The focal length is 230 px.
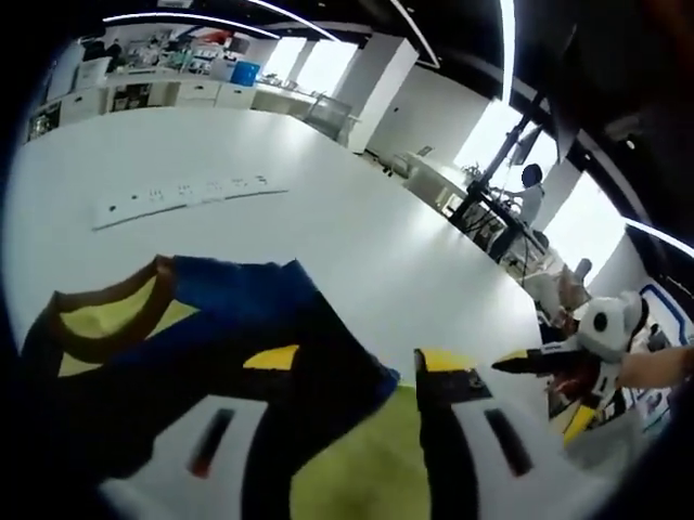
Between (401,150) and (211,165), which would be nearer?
(211,165)

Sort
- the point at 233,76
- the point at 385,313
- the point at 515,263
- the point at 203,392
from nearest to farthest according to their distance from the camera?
the point at 203,392, the point at 385,313, the point at 233,76, the point at 515,263

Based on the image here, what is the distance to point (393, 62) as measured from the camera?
307.5 centimetres

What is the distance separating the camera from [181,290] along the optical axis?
0.136 meters

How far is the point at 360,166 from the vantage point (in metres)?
0.643

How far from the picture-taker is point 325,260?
258 millimetres

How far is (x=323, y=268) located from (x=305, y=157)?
1.153 ft

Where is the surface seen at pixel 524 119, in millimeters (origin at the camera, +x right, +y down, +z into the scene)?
(632, -508, 578)

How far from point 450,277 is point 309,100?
3165 millimetres

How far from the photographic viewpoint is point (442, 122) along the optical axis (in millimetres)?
4021

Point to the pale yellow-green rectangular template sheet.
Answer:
[359, 467]

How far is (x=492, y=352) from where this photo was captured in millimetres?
269

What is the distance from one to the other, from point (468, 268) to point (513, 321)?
6.13 inches

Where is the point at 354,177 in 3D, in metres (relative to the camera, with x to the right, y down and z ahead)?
(-0.008, -0.185, 0.531)

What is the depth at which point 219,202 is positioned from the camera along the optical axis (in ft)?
0.790

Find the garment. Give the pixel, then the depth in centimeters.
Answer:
(217, 325), 13.6 centimeters

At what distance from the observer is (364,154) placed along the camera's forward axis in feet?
15.360

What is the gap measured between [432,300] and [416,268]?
6.4 cm

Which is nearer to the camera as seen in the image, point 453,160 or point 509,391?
point 509,391
